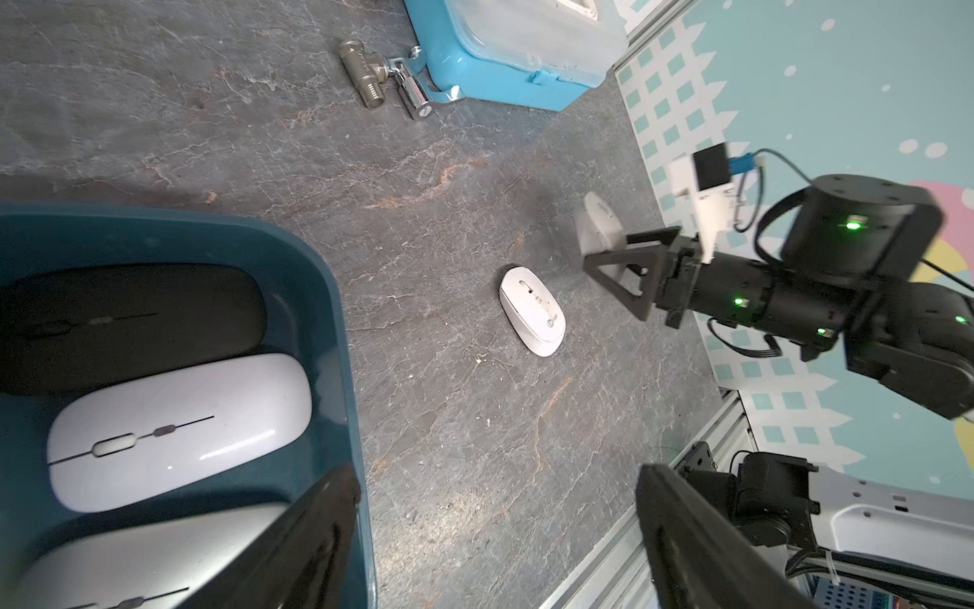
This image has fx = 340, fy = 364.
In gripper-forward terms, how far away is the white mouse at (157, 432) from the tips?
~65 mm
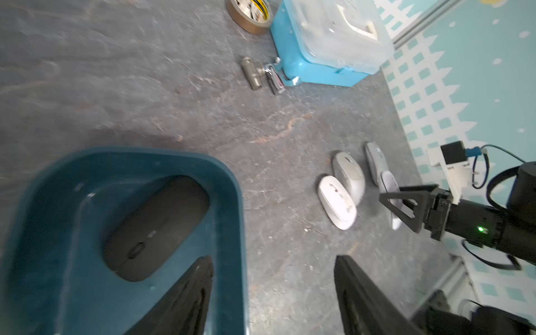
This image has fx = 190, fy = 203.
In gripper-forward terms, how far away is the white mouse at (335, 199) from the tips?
~217 mm
